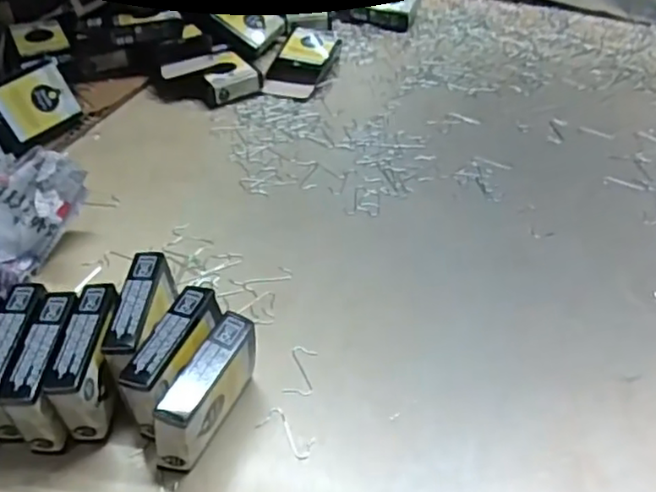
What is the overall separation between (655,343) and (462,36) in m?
0.421

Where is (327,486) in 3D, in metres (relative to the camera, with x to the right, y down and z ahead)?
(0.000, 0.131, 0.352)

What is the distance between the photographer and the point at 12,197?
45.2 centimetres

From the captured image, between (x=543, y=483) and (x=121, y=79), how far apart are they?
514 mm

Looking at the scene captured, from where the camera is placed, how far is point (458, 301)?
1.470 feet

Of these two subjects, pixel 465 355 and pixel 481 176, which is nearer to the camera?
pixel 465 355

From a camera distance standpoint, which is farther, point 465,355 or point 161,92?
point 161,92

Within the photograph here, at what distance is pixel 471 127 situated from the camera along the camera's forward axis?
23.54 inches

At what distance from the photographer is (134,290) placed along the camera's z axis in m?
0.376

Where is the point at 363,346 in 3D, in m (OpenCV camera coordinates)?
(0.023, 0.065, 0.421)

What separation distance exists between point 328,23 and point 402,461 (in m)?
0.510

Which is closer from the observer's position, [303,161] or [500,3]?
[303,161]

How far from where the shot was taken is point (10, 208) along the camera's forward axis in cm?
45.1

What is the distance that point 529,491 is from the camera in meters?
0.351

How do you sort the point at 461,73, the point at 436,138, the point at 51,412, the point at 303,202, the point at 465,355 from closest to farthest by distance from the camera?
the point at 51,412
the point at 465,355
the point at 303,202
the point at 436,138
the point at 461,73

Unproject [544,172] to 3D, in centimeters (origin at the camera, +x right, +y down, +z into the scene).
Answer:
(18.4, -6.2, 55.1)

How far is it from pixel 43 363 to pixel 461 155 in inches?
14.88

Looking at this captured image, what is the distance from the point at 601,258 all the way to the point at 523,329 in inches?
3.84

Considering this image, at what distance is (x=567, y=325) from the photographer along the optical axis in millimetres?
434

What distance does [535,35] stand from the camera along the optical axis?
2.361 feet

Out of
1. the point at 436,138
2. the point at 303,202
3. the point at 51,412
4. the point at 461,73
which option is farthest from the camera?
the point at 461,73

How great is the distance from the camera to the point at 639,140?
58.2cm

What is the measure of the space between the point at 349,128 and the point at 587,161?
0.689ft
